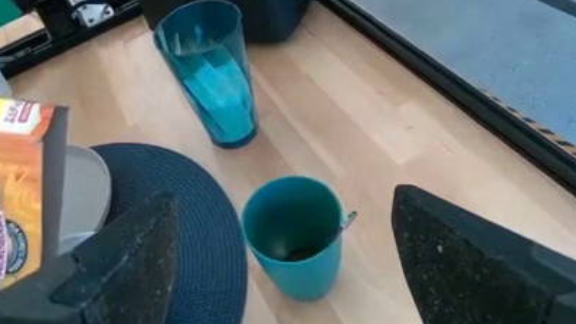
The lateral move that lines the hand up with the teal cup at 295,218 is 0.043 metres to the right.
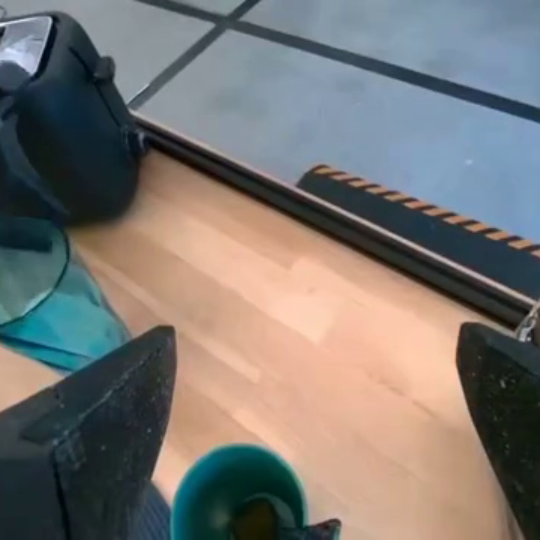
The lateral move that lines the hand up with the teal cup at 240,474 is 0.028 metres to the left.
